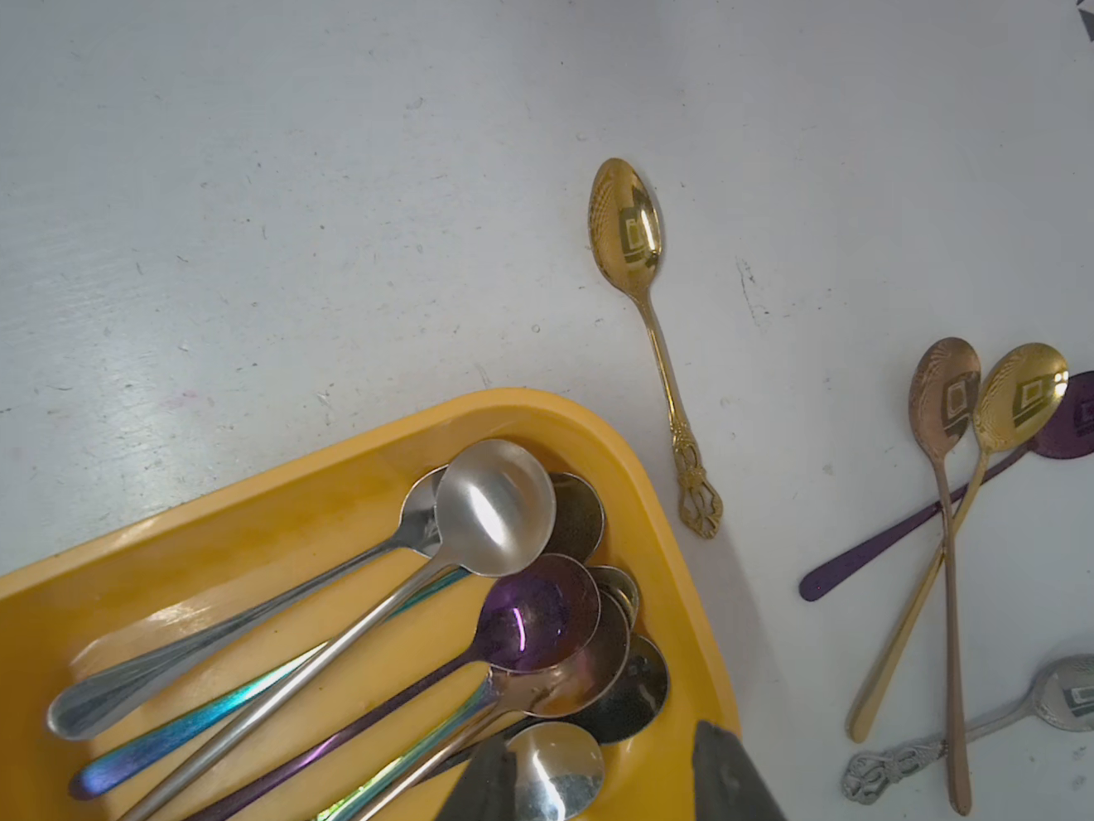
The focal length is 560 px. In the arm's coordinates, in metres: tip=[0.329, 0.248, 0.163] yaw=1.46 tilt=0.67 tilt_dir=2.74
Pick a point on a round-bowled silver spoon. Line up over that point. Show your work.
Round-bowled silver spoon: pixel (494, 507)
Where the gripper would land: (501, 637)
Gap right in the image ≈ -0.005 m
Gap up in the image ≈ 0.044 m
Image right, in the arm's axes = (cos(yaw), sin(yaw)) = (cos(1.46), sin(1.46)) = (0.111, 0.994)
Image up, in the arm's axes = (-sin(yaw), cos(yaw)) = (-0.994, 0.111)
Move = gap right · image right + gap up · image up = -0.005 · (0.111, 0.994) + 0.044 · (-0.994, 0.111) = (-0.044, 0.000) m
Target = tip + move = (0.329, 0.248) + (-0.044, 0.000) = (0.285, 0.248) m
Distance to move = √((-0.044)² + 0.000²) = 0.044 m
Lined up before moving (within 0.02 m)? 0.044 ≥ 0.02, so no
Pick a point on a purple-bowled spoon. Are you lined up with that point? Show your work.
Purple-bowled spoon: pixel (531, 614)
Where the gripper would land: (501, 637)
Gap right in the image ≈ 0.011 m
Gap up in the image ≈ 0.008 m
Image right, in the arm's axes = (cos(yaw), sin(yaw)) = (cos(1.46), sin(1.46)) = (0.111, 0.994)
Image up, in the arm's axes = (-sin(yaw), cos(yaw)) = (-0.994, 0.111)
Move = gap right · image right + gap up · image up = 0.011 · (0.111, 0.994) + 0.008 · (-0.994, 0.111) = (-0.007, 0.012) m
Target = tip + move = (0.329, 0.248) + (-0.007, 0.012) = (0.322, 0.260) m
Distance to move = √((-0.007)² + 0.012²) = 0.014 m
Lined up (within 0.02 m)? 0.014 < 0.02, so yes
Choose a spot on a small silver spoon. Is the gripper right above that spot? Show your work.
Small silver spoon: pixel (556, 770)
Where the gripper would land: (501, 637)
Gap right in the image ≈ 0.024 m
Gap up in the image ≈ -0.048 m
Image right, in the arm's axes = (cos(yaw), sin(yaw)) = (cos(1.46), sin(1.46)) = (0.111, 0.994)
Image up, in the arm's axes = (-sin(yaw), cos(yaw)) = (-0.994, 0.111)
Move = gap right · image right + gap up · image up = 0.024 · (0.111, 0.994) + (-0.048) · (-0.994, 0.111) = (0.050, 0.019) m
Target = tip + move = (0.329, 0.248) + (0.050, 0.019) = (0.379, 0.267) m
Distance to move = √(0.050² + 0.019²) = 0.053 m
Lined up (within 0.02 m)? 0.053 ≥ 0.02, so no
